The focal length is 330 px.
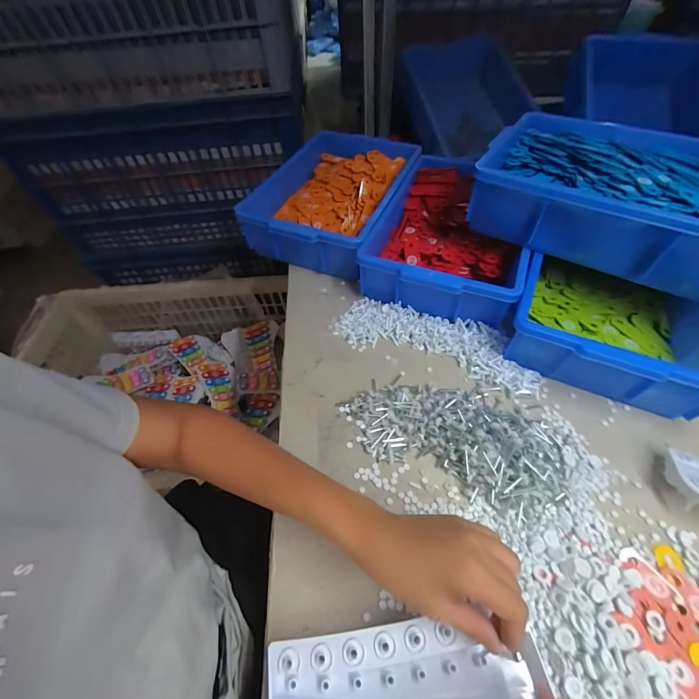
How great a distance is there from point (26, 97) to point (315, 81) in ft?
3.10

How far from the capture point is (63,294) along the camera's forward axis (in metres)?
1.03

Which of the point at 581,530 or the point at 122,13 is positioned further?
the point at 122,13

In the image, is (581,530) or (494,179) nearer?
(581,530)

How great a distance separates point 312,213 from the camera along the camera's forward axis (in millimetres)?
689

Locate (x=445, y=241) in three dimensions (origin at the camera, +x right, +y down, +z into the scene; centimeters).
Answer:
(17.2, -19.4, 59.6)

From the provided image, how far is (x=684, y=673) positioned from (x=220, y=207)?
1.28 metres

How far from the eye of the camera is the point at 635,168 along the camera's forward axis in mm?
471

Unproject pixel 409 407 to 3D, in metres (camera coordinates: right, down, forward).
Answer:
(0.083, 0.080, 0.454)

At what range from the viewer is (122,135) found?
0.84m

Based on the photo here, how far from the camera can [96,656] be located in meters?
0.24

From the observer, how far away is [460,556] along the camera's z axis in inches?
9.87

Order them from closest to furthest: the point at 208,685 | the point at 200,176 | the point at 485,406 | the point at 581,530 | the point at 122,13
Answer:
1. the point at 208,685
2. the point at 581,530
3. the point at 485,406
4. the point at 122,13
5. the point at 200,176

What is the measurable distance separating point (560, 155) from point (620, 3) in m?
0.84

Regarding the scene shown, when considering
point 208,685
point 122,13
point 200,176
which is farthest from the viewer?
point 200,176

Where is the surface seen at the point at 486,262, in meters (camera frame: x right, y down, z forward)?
(0.228, -0.144, 0.552)

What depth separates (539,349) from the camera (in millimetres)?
440

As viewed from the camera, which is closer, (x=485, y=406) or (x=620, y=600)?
(x=620, y=600)

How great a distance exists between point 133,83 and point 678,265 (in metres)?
1.08

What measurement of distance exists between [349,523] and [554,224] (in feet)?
1.51

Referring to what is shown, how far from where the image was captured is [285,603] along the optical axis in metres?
0.34

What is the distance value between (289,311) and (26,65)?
0.84 metres

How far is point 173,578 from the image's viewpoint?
1.054 ft
